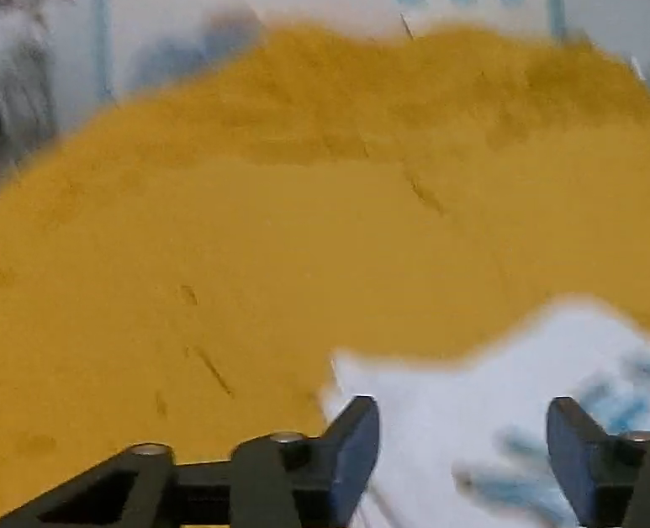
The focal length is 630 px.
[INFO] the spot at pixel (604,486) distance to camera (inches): 3.5
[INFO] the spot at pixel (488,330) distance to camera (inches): 20.1
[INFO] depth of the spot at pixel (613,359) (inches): 14.7
